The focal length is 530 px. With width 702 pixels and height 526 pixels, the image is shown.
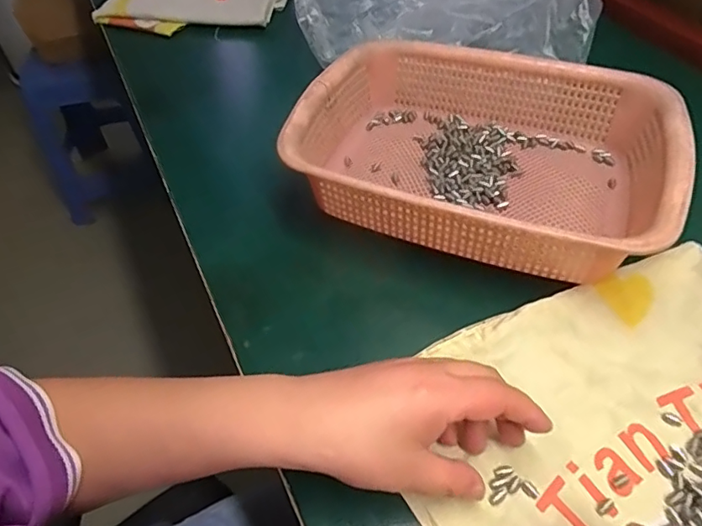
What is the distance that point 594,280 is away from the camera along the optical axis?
400 millimetres

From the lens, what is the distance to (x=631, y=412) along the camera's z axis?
0.352 meters

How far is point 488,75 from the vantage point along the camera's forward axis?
1.633ft

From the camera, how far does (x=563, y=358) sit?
0.372 meters

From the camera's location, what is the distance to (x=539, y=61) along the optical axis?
475 millimetres

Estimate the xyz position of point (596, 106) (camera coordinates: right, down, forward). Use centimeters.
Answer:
(22.1, -14.2, 48.0)

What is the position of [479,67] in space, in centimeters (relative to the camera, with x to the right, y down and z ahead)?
(12.1, -18.6, 49.7)

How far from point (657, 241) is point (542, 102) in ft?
0.687

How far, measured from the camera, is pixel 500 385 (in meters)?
0.293

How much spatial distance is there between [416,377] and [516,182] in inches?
10.18

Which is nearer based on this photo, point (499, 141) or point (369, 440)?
point (369, 440)

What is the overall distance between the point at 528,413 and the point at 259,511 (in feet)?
1.105

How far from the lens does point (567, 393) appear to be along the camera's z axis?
1.181ft

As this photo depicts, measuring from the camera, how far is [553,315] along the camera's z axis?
1.265 ft

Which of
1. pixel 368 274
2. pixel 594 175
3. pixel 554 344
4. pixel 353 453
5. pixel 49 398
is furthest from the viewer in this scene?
pixel 594 175

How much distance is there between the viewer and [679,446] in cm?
33.7

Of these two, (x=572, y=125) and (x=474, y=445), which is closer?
(x=474, y=445)

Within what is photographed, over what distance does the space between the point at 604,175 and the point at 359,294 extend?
24.7 centimetres

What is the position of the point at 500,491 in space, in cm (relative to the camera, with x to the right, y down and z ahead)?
(8.6, 13.1, 32.2)

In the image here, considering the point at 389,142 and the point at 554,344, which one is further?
the point at 389,142

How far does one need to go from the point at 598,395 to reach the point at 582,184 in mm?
192

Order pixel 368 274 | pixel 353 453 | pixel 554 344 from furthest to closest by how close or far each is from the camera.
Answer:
pixel 368 274, pixel 554 344, pixel 353 453

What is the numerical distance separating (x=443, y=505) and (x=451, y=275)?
163 millimetres
